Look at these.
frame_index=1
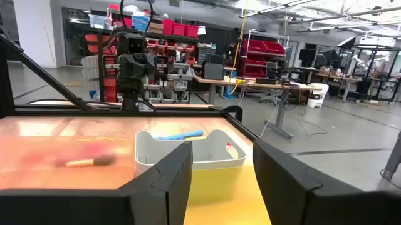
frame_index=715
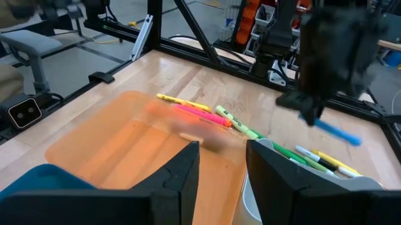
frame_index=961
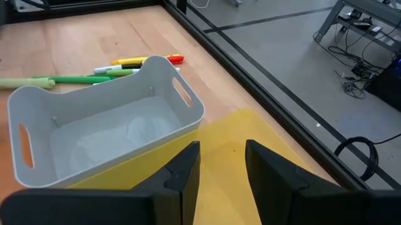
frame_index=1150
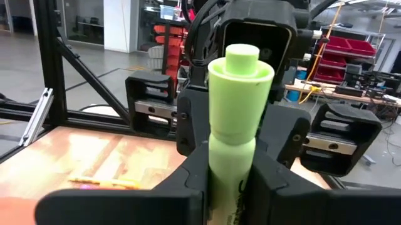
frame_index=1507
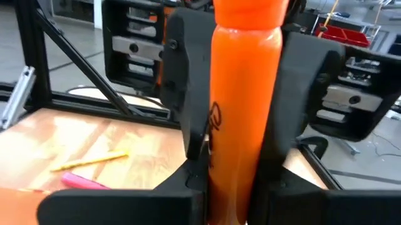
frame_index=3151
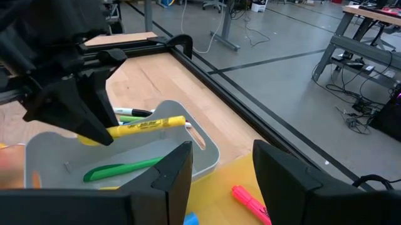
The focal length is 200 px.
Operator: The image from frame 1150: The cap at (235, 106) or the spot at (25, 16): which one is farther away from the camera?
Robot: the spot at (25, 16)
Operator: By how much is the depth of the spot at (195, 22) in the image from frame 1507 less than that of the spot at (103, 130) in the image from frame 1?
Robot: 0.48 m
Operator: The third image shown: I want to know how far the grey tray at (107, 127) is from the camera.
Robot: roughly 0.30 m
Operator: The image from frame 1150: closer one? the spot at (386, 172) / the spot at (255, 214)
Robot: the spot at (255, 214)
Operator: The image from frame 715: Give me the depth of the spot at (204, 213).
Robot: roughly 0.30 m
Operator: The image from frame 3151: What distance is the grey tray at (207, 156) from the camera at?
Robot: roughly 0.27 m
